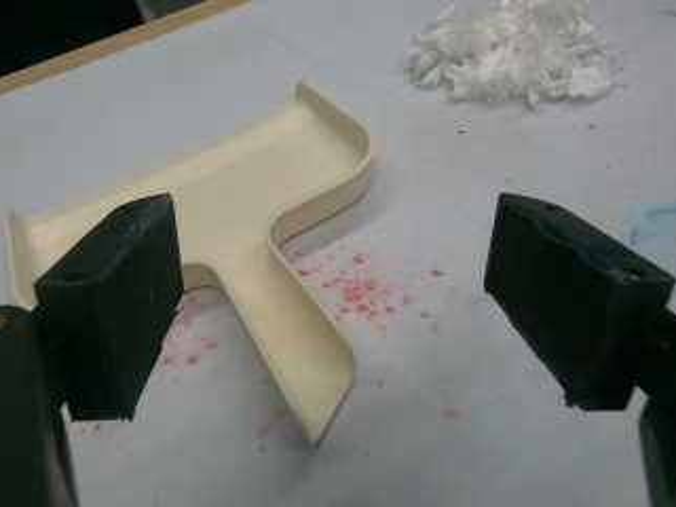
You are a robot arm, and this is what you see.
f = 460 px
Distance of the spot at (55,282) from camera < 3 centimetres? no
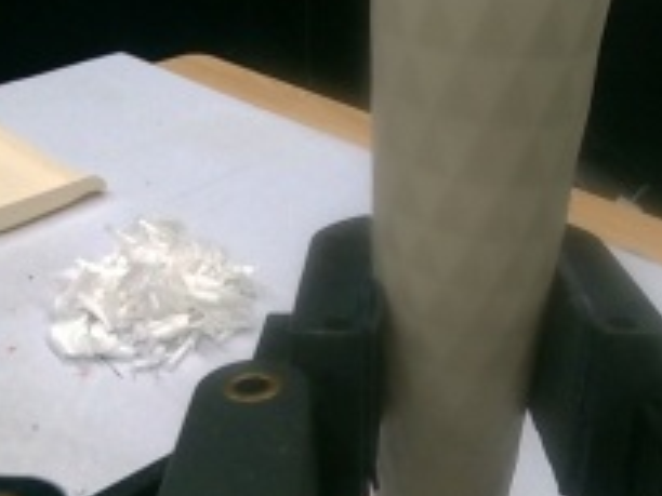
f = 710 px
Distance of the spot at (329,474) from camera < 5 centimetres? no
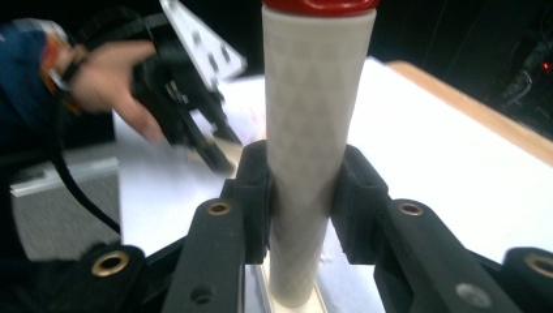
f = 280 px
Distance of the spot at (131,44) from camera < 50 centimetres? yes
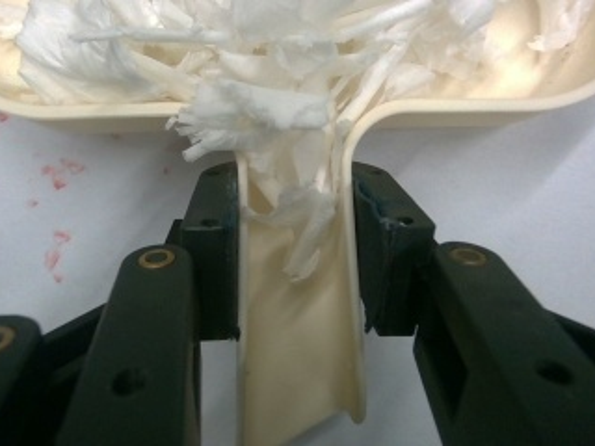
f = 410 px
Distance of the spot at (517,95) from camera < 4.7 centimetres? no
